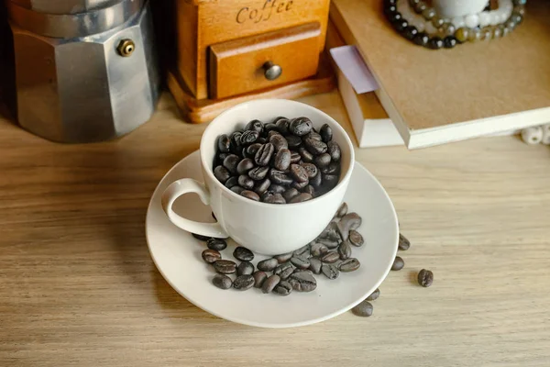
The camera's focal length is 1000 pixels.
### What's the z-distance of the white ceramic cup from the camera, in centimetres?
About 53.1 cm.

### What's the z-distance of the cup rim from the camera, in centimetres?
About 52.4 cm.

### Could you estimate how far the white saucer is from the camera, in centimetres?
About 54.5 cm.

### What depth does the camera see the grinder drawer at, in centimetres?
About 65.6 cm.

### Quick one: depth of the cup handle, in centimetres?
About 55.8 cm.

### which one closer to camera, the surface at (280, 170) or the surface at (423, 172)?
The surface at (280, 170).

### what is distance of the surface at (199, 5) to the camera
[centimetres]
About 61.0 cm.

### Estimate the distance between the camera and the surface at (37, 119). [centimetres]
About 64.0 cm.

